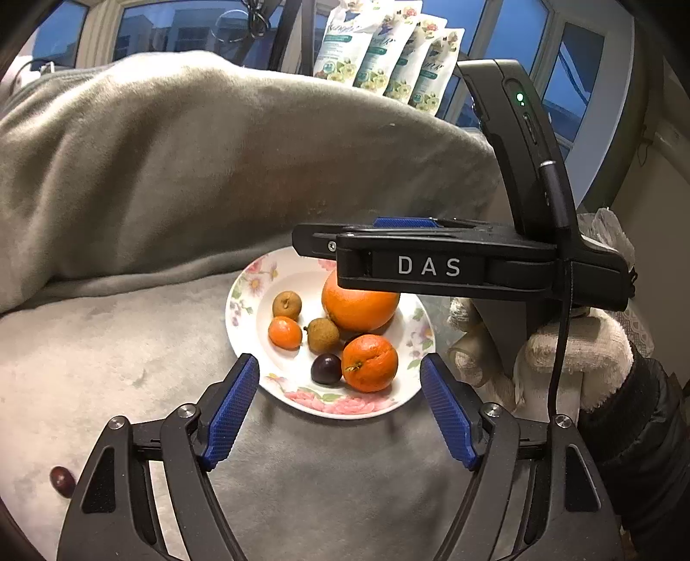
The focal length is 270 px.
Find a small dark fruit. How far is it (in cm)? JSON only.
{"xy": [327, 373], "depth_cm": 18.5}
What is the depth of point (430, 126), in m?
0.251
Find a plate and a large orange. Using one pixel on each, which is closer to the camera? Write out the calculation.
Plate: at (281, 269), depth ≈ 24.5 cm
Large orange: at (353, 310), depth ≈ 20.1 cm
Depths: 20.1 < 24.5
Closer: large orange
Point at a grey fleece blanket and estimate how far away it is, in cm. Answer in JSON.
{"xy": [152, 172], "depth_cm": 15.8}
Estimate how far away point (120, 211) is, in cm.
16.3
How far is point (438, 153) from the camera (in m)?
0.283
